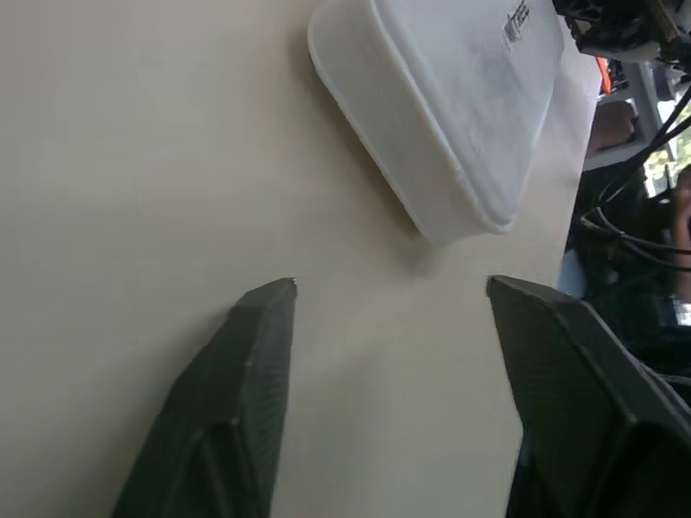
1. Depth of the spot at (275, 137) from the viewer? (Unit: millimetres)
118 millimetres.
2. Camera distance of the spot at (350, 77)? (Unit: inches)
4.6 inches.
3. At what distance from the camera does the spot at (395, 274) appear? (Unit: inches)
5.5 inches.
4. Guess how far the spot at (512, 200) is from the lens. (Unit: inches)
5.3 inches.
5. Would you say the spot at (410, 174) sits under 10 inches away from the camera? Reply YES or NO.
YES.
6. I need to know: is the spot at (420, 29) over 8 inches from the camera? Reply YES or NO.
NO.
